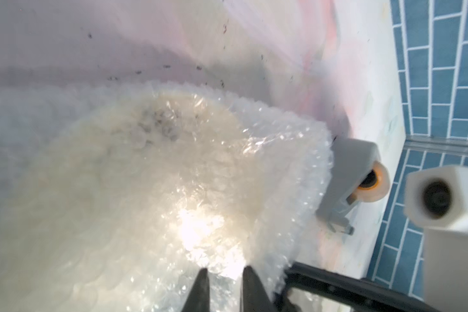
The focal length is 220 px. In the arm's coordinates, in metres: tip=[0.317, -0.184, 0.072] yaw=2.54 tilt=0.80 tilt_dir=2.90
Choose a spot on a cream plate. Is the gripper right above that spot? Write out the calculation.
Cream plate: at (138, 194)
Going straight down, the gripper lands at: (172, 216)
Gap right in the image ≈ -0.017 m
Gap up in the image ≈ 0.018 m
Image right, in the arm's axes = (cos(yaw), sin(yaw)) = (cos(2.54), sin(2.54)) = (-0.824, 0.566)
Image up, in the arm's axes = (-sin(yaw), cos(yaw)) = (-0.566, -0.824)
Move = gap right × image right + gap up × image up = -0.017 × (-0.824, 0.566) + 0.018 × (-0.566, -0.824) = (0.004, -0.024) m
New position = tip + move = (0.317, -0.184) + (0.004, -0.024) = (0.321, -0.208) m
Length of the move = √(0.004² + (-0.024)²) = 0.024 m
Lined up (within 0.02 m)? 0.024 ≥ 0.02, so no
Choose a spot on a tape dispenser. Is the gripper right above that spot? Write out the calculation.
Tape dispenser: at (355, 184)
Going straight down, the gripper lands at: (172, 216)
Gap right in the image ≈ 0.218 m
Gap up in the image ≈ -0.033 m, ignoring height (the point only appears above the landing spot because of the viewpoint)
Image right, in the arm's axes = (cos(yaw), sin(yaw)) = (cos(2.54), sin(2.54)) = (-0.824, 0.566)
Image up, in the arm's axes = (-sin(yaw), cos(yaw)) = (-0.566, -0.824)
Move = gap right × image right + gap up × image up = 0.218 × (-0.824, 0.566) + (-0.033) × (-0.566, -0.824) = (-0.161, 0.151) m
New position = tip + move = (0.317, -0.184) + (-0.161, 0.151) = (0.156, -0.033) m
Length of the move = √((-0.161)² + 0.151²) = 0.221 m
Lined up (within 0.02 m)? 0.221 ≥ 0.02, so no
